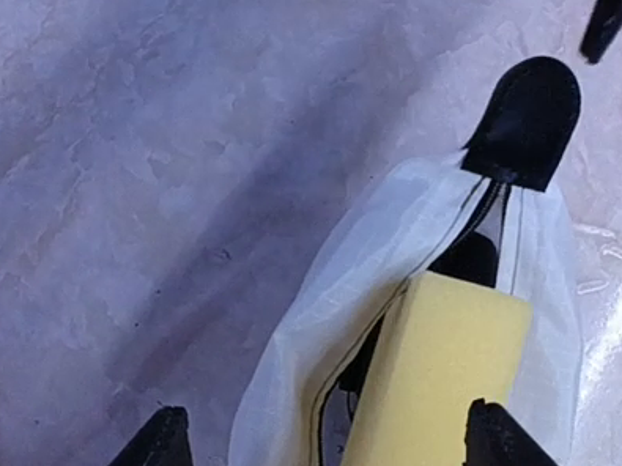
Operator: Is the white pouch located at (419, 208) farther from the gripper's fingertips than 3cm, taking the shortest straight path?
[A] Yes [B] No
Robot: [A]
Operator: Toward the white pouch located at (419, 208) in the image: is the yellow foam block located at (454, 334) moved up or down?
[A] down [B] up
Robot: [B]
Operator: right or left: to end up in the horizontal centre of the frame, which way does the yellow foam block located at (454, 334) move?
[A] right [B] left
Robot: [B]
